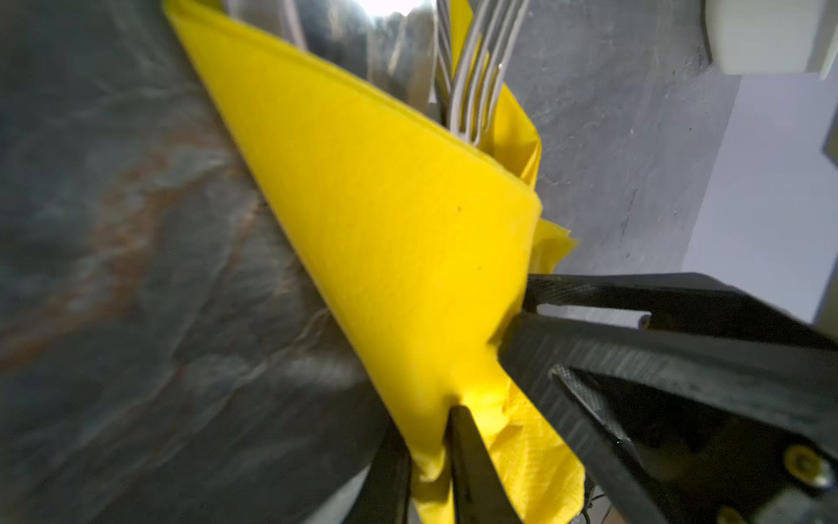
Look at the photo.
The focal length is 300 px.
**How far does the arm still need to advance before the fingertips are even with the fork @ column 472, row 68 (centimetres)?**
2.6

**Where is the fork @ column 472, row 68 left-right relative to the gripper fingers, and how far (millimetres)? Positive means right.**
14

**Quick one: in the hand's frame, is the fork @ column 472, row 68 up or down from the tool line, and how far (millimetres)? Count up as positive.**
94

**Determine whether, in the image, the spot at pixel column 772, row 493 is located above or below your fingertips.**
below

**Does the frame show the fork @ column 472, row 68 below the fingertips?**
no

